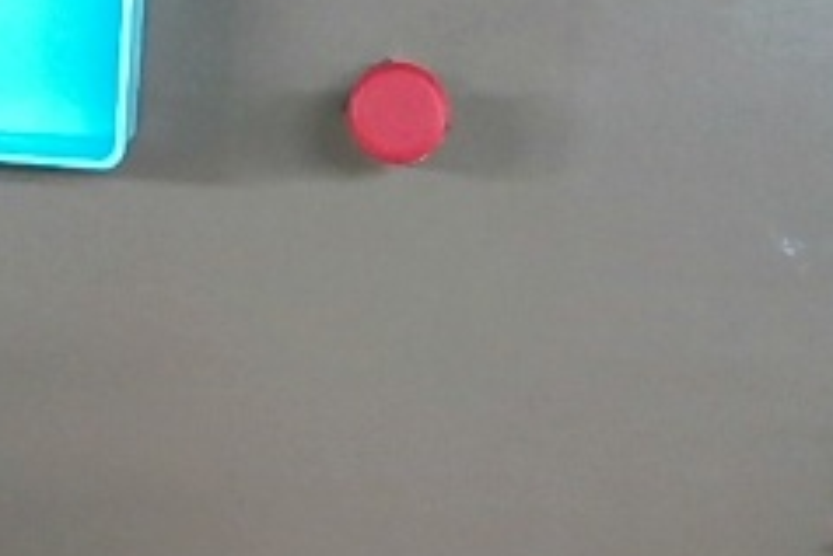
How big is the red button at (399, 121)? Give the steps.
Real span ~ 3.9 cm
Edge pixels: (399, 61), (399, 162)
Span in the image = 162 - 61 = 101 px
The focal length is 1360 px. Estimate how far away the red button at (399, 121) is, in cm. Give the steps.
Distance from the camera = focal length * real span / span in the image = 1360 * 3.9 / 101 = 52.5 cm
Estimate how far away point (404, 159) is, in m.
0.523
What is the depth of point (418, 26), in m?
0.592
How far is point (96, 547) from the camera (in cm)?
60.9
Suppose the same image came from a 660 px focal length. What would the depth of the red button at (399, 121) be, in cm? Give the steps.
Distance from the camera = focal length * real span / span in the image = 660 * 3.9 / 101 = 25.5 cm
